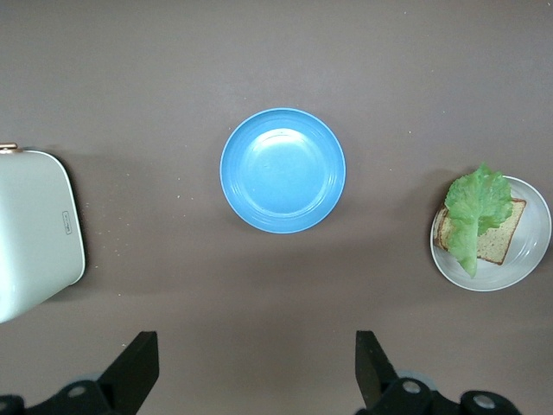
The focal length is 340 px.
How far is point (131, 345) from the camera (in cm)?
13.5
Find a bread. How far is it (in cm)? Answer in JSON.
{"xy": [494, 244], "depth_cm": 55.0}
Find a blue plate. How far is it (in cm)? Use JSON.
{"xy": [282, 163], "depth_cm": 54.4}
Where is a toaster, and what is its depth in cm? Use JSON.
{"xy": [41, 238], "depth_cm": 47.2}
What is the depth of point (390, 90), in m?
0.525
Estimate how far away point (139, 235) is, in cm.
57.8
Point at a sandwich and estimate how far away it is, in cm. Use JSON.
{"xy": [477, 220], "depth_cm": 49.5}
